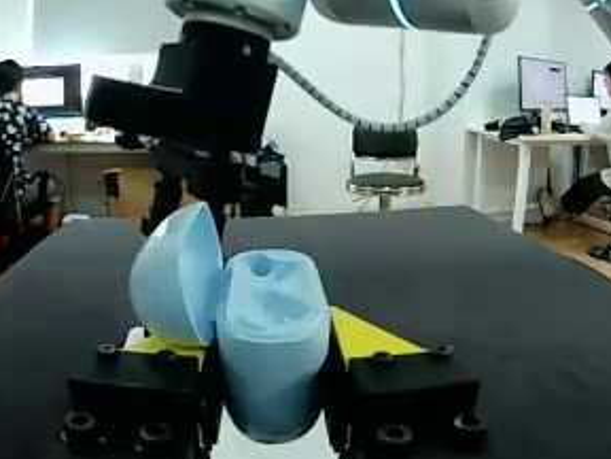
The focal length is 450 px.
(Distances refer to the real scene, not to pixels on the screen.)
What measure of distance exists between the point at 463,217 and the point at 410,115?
2.374m

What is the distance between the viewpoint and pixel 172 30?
256.2 cm

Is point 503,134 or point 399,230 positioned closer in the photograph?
point 399,230

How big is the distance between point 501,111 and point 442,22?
116.35 inches

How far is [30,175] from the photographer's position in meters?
1.918

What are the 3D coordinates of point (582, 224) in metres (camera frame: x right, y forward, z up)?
(2.190, 3.069, -0.060)

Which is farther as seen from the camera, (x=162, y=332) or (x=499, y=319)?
(x=499, y=319)

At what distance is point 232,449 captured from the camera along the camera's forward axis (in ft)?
0.748

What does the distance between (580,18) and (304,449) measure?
12.729 ft

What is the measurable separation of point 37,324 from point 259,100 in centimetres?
27.8

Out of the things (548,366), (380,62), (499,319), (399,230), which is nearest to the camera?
(548,366)

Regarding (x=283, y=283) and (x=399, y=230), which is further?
(x=399, y=230)

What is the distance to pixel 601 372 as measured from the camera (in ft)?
0.906

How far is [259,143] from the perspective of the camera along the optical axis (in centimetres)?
29.3

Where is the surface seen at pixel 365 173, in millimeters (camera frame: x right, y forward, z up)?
(298, 2179, 272)

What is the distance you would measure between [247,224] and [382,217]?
8.48 inches

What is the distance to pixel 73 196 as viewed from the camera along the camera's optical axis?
258.8 cm

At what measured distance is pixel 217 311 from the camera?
0.105 m

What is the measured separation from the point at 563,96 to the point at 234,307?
326.9 centimetres

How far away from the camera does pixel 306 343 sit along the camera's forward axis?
96 millimetres

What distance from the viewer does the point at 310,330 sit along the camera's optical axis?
9.7 cm

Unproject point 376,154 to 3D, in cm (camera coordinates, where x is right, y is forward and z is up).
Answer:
(34.4, 211.6, 35.6)

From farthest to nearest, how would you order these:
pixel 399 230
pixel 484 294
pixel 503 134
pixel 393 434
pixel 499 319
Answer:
pixel 503 134, pixel 399 230, pixel 484 294, pixel 499 319, pixel 393 434
